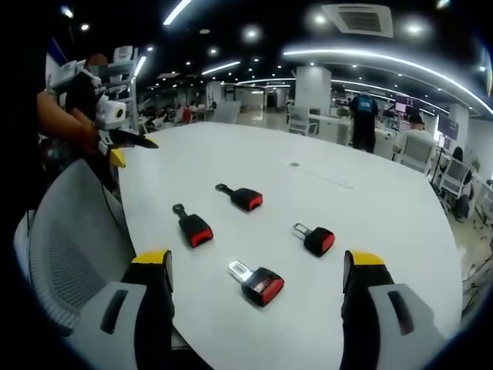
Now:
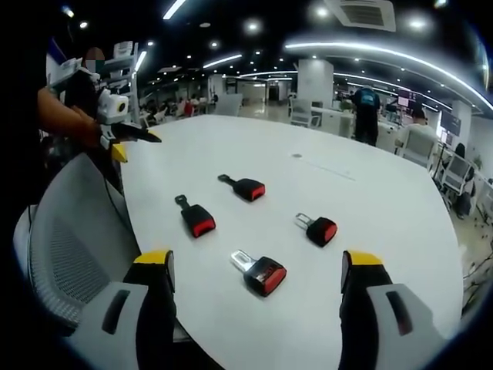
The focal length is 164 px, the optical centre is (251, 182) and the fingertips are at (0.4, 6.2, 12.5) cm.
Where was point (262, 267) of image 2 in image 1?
[259, 278]
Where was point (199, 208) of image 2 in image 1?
[196, 218]
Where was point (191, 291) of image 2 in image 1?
[189, 300]
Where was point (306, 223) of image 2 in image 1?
[304, 233]
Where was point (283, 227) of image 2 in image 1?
[281, 238]
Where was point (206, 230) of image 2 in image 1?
[203, 240]
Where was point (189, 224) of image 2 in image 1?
[186, 234]
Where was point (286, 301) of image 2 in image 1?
[285, 311]
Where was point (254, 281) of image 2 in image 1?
[252, 292]
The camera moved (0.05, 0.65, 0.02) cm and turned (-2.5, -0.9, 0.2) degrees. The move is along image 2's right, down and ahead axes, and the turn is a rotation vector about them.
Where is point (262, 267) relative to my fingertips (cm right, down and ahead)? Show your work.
Same point in image 1: (259, 278)
Lens distortion: too large to triangulate
Estimated depth ≈ 20.9 cm
Right of the camera ≈ 1.5 cm
Down from the camera ≈ 12.1 cm
Offset = (right, down, depth) − fingertips = (1.5, 12.1, 20.9) − (0.4, 6.2, 12.5) = (1.1, 5.9, 8.4) cm
Would closing now pinch that exact spot? no
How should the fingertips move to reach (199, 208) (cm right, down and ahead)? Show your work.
Same point in image 1: (196, 218)
Lens distortion: small
With the camera's turn undone = (196, 218) rotated by (2.5, 0.9, -0.2) degrees = (199, 211)
Disparity in y = 211 − 208 = 3 px, too small to triangulate
Estimated depth ≈ 33.0 cm
Right of the camera ≈ -11.1 cm
Down from the camera ≈ 5.5 cm
Offset = (right, down, depth) − fingertips = (-11.1, 5.5, 33.0) − (0.4, 6.2, 12.5) = (-11.5, -0.7, 20.5) cm
Would closing now pinch that exact spot? no
